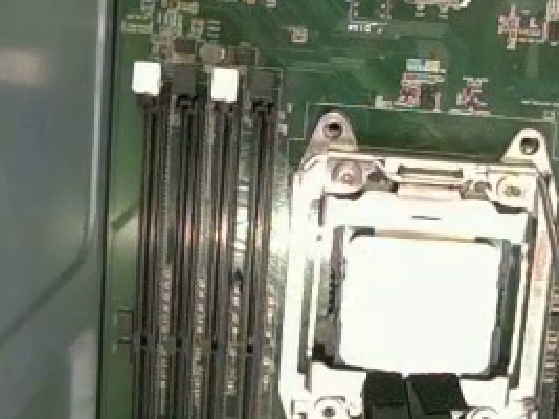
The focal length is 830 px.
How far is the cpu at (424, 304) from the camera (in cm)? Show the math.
Actual size: about 4.6 cm
Endpoints: (337, 297), (498, 311)
Size in the image = sqrt((498 - 337)^2 + (311 - 297)^2) = 162 px
Distance = focal length * actual size / size in the image = 830 * 4.6 / 162 = 23.6 cm
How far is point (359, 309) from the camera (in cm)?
23.7
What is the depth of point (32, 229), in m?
0.20
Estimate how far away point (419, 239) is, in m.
0.24
